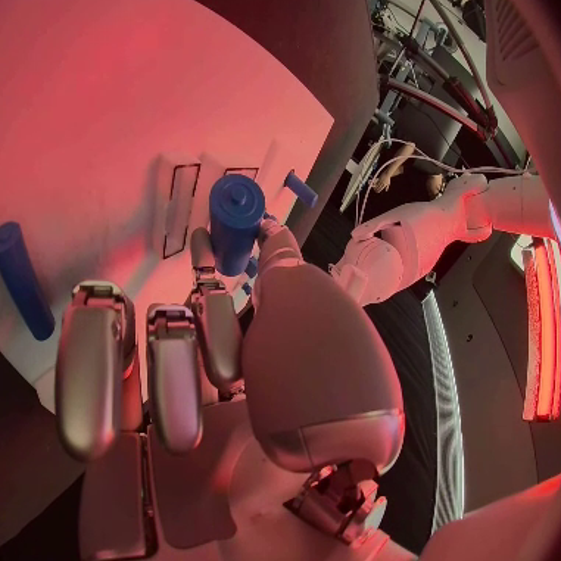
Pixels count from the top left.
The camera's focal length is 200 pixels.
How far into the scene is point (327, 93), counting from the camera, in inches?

about 8.2 inches

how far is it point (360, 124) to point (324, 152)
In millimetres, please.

about 224 millimetres

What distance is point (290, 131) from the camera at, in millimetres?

about 188 millimetres

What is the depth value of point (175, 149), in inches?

about 3.6 inches

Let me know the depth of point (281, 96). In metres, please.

about 0.142 metres

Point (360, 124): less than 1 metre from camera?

yes

